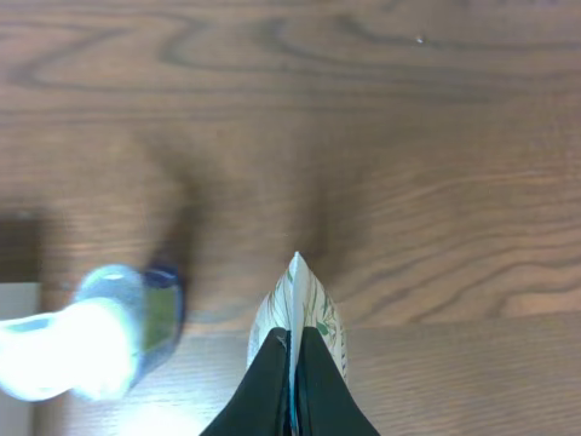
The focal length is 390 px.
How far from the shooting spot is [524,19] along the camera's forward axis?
36.9cm

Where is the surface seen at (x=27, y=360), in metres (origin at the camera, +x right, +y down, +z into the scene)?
(-0.115, 0.062, 0.171)

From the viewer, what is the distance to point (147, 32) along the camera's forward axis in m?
0.362

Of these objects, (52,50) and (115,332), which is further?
(52,50)

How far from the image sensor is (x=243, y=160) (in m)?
0.347

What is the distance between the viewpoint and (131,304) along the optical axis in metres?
0.227

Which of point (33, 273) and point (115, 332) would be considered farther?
point (33, 273)

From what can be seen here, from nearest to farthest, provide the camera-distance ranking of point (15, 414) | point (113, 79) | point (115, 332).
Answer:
point (115, 332), point (15, 414), point (113, 79)

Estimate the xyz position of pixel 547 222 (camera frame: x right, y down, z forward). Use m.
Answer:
(0.227, 0.004, 0.344)

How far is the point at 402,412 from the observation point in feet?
1.049

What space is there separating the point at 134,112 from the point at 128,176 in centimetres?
5.9

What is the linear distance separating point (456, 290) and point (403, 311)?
0.050m

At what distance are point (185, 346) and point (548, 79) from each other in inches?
15.98

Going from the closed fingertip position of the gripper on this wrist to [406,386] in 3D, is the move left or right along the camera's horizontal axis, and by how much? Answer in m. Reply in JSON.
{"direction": "right", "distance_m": 0.095}

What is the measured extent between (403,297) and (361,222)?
2.86 inches

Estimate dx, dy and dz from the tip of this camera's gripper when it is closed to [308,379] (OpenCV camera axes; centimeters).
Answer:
(0.3, -0.7, -2.8)

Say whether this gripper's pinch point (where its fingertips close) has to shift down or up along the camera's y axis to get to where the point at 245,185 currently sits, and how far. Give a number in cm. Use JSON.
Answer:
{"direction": "up", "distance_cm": 6.2}

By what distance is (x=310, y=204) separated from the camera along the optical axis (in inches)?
13.45

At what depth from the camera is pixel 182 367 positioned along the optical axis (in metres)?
0.324

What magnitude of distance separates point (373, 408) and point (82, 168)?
0.321 meters

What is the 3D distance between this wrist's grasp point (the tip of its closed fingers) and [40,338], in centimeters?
13.8

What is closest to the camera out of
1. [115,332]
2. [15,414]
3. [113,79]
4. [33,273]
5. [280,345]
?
[280,345]

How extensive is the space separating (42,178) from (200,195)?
0.140 metres

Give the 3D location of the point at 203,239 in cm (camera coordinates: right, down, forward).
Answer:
(-7.4, 1.8, 33.8)

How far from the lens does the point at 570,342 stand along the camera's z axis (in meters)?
0.329

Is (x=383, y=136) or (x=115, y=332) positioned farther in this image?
(x=383, y=136)

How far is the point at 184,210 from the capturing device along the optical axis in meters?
0.340
